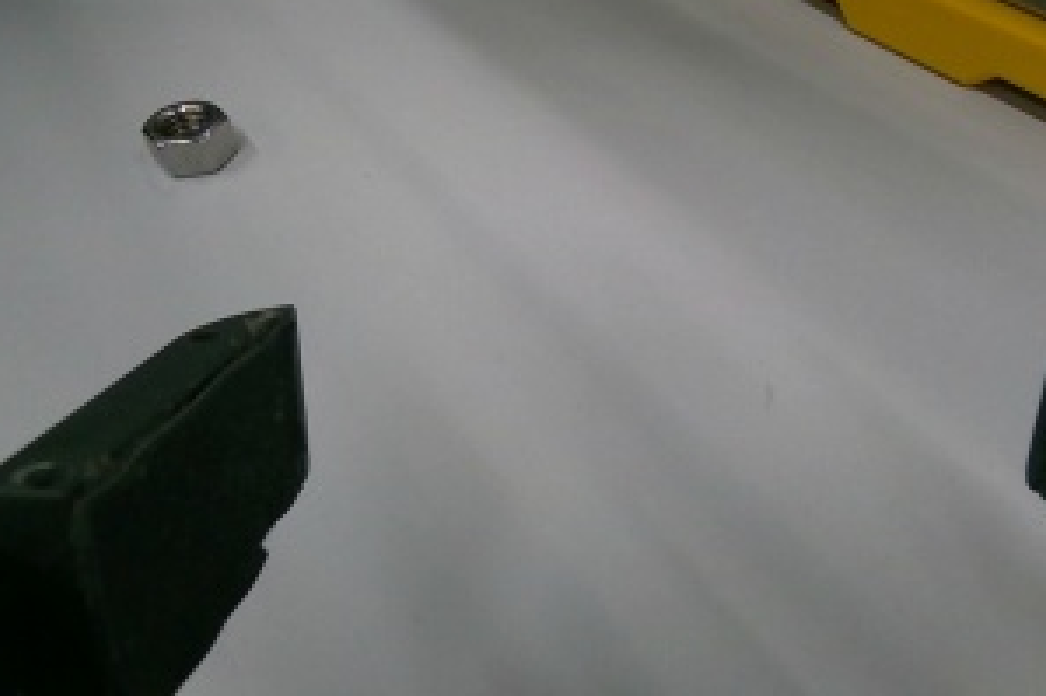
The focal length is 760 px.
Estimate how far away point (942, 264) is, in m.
0.196
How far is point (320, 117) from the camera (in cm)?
24.0
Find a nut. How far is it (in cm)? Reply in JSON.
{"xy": [190, 134], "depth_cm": 21.5}
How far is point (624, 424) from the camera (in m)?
0.162
